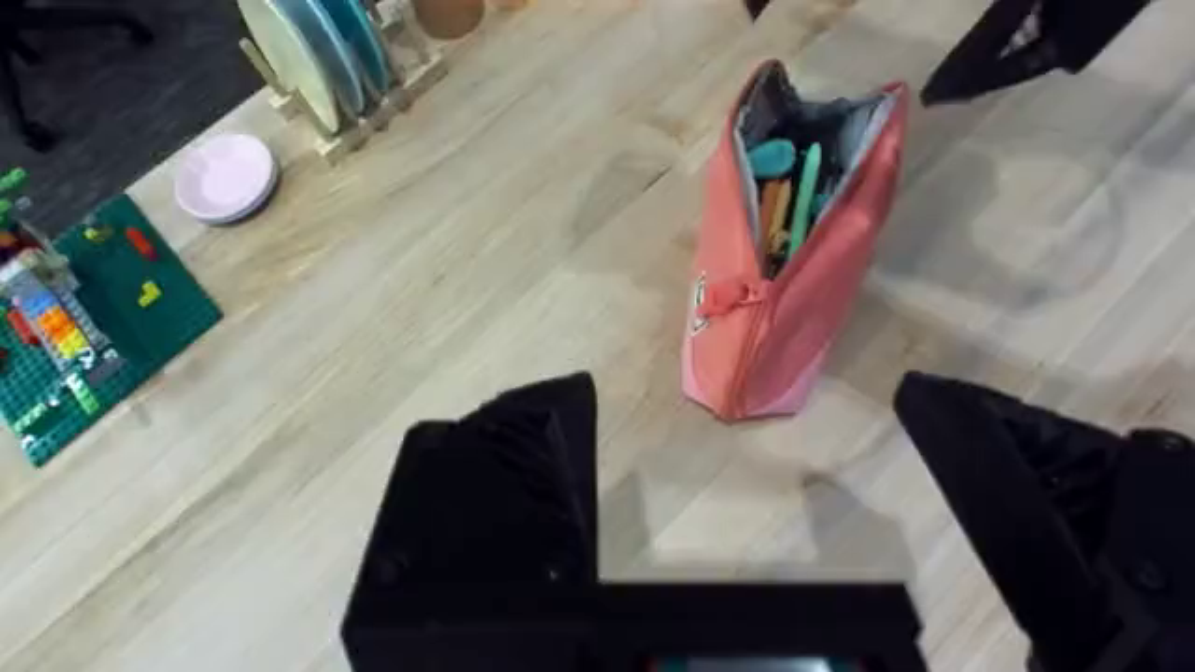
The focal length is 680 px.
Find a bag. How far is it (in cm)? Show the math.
Location: (794, 264)
Opposite edges: (701, 231), (868, 261)
Span in the image = sqrt((868 - 701)^2 + (261 - 231)^2) = 170 px
True span ≈ 10.0 cm
Depth = focal length * true span / span in the image = 680 * 10.0 / 170 = 40.0 cm
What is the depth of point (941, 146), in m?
0.488
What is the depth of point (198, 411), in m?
0.479
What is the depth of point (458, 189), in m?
0.522
